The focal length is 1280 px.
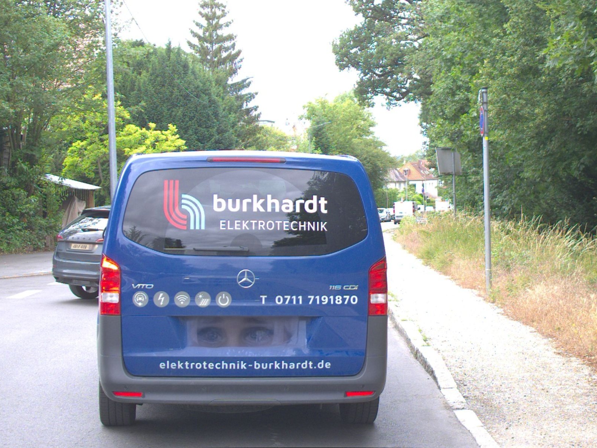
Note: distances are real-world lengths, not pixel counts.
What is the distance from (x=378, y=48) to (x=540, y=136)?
54129 millimetres

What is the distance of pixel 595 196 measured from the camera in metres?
27.9

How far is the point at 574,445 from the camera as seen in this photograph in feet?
26.4

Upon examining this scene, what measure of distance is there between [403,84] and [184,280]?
6693cm

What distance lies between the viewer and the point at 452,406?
9.63m

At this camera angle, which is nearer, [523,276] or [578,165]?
[523,276]

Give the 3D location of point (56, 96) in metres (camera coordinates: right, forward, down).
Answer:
(-5.79, 30.53, -3.01)

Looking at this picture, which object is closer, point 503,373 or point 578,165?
point 503,373

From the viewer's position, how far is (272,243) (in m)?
7.62

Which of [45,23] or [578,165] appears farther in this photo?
[45,23]

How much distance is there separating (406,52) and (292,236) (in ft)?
220

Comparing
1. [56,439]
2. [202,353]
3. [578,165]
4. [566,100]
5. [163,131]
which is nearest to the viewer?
[202,353]

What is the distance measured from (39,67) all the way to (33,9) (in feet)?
6.20

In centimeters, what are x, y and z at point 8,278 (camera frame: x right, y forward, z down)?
(-561, 2473, 105)

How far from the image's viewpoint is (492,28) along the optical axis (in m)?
25.1

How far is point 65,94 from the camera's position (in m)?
34.1

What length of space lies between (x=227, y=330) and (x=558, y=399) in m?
3.29

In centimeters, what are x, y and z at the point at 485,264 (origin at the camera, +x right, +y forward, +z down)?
(296, 2016, 63)

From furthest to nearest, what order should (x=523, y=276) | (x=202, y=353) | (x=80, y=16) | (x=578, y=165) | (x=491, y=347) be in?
1. (x=80, y=16)
2. (x=578, y=165)
3. (x=523, y=276)
4. (x=491, y=347)
5. (x=202, y=353)

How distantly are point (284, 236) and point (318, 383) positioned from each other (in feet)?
2.95

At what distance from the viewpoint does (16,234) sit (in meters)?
32.9

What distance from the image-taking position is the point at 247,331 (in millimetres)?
7621

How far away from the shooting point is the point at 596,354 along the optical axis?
11632 millimetres
